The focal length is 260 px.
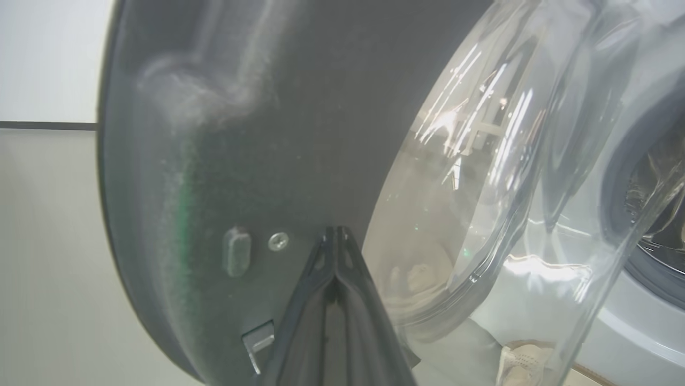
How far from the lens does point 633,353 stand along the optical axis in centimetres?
35.5
